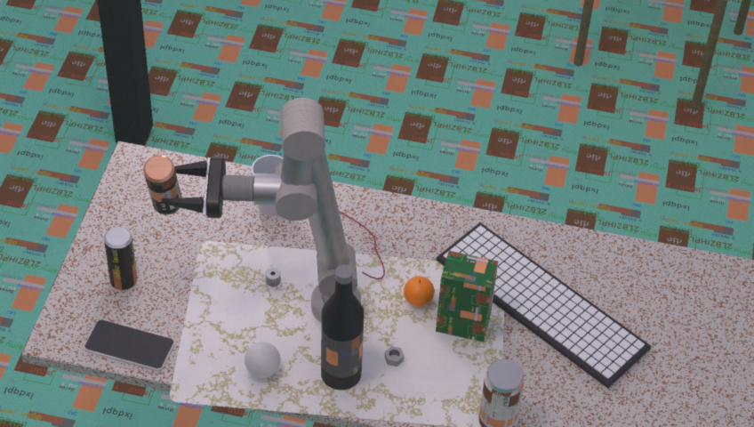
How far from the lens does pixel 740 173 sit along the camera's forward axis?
4.646 metres

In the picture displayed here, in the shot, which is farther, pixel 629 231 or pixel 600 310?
pixel 629 231

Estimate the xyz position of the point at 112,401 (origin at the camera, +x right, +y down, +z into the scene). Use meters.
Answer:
(-0.664, 0.472, 4.055)

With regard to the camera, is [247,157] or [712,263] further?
[247,157]

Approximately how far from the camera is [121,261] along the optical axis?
3.049 m

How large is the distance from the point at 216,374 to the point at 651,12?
101.06 inches

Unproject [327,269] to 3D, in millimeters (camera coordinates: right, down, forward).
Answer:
(-91, 102, 2977)

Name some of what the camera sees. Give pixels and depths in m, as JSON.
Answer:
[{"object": "bottle", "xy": [341, 334], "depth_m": 2.852}, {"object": "jar", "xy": [501, 394], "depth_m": 2.828}]

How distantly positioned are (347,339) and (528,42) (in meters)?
2.302

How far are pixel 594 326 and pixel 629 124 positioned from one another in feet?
5.838

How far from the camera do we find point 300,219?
2806 millimetres

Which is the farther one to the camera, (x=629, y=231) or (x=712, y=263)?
(x=629, y=231)

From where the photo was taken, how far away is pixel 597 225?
449.6 cm

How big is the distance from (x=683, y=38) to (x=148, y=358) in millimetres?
2566

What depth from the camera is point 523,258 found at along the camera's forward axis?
3183 mm

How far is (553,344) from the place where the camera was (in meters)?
3.053

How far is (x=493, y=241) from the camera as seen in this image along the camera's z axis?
3.209 metres

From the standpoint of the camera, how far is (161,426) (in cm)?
401.1
